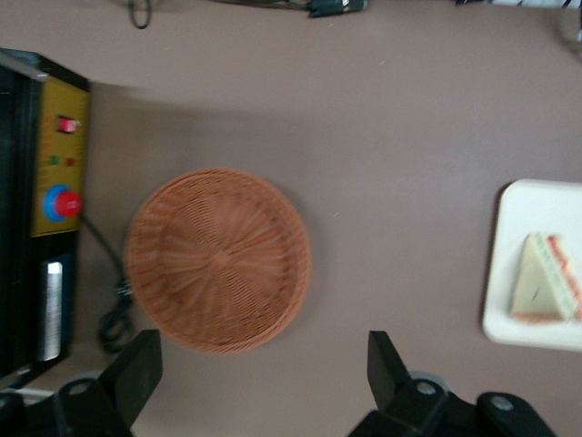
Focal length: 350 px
**Range to the spot at pixel (156, 323)?
a) 0.360 m
b) 0.559 m
c) 0.868 m
d) 0.232 m**
b) 0.559 m

**Find the depth of the spot at pixel (444, 134).
a) 0.567 m
b) 0.340 m**
a) 0.567 m

**I'd like the distance from the camera to the spot at pixel (33, 254).
a) 0.505 m
b) 0.124 m
c) 0.251 m**
a) 0.505 m

**How far into the scene is the spot at pixel (145, 60), counting from the camera?
a) 0.265 m
b) 1.281 m
c) 0.583 m
d) 2.815 m**
c) 0.583 m

**Is the camera more than 0.9 m away from the spot at pixel (383, 19)?
a) No
b) Yes**
a) No

**depth of the spot at pixel (464, 142)
a) 0.566 m
b) 2.661 m
c) 1.227 m**
a) 0.566 m

